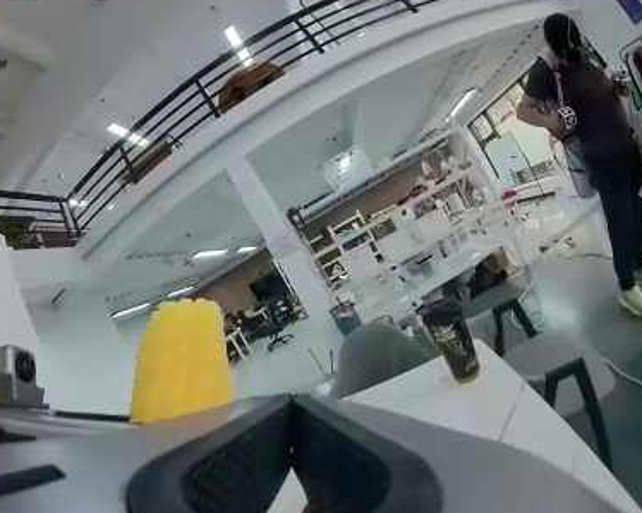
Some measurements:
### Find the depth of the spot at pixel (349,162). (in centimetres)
241.1cm

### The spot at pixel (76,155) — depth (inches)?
158.3in

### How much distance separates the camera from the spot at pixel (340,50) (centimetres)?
214.5cm

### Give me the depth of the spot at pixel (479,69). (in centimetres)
359.6cm

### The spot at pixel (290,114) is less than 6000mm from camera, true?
Yes

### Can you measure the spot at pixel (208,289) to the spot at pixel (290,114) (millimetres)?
4802mm

